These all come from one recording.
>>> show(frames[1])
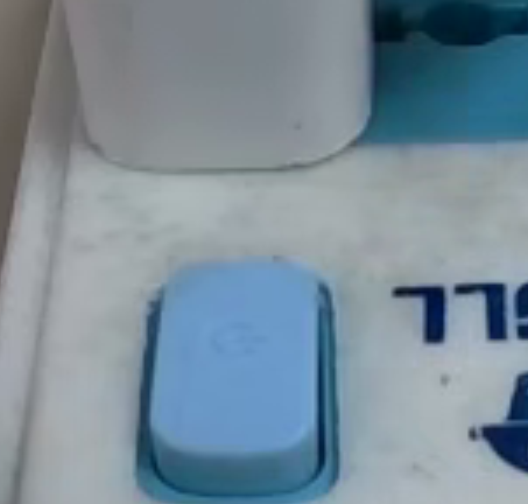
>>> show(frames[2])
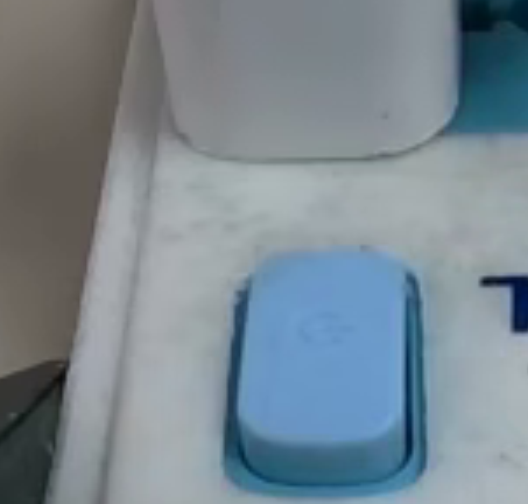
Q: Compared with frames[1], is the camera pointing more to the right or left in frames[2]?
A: left
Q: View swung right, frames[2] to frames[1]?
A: yes
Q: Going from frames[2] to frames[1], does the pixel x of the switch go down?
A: yes
